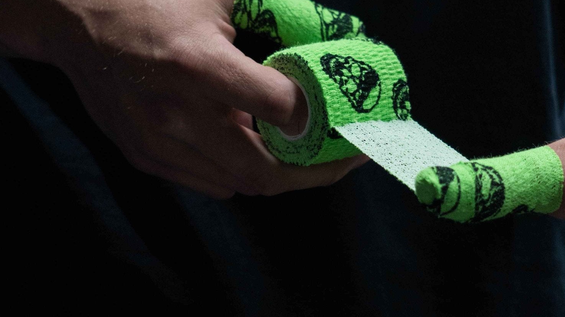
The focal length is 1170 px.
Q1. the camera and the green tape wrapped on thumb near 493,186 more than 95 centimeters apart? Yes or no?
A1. no

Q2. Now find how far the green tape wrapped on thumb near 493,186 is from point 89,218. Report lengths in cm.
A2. 23.9

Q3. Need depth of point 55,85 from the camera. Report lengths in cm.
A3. 62.0

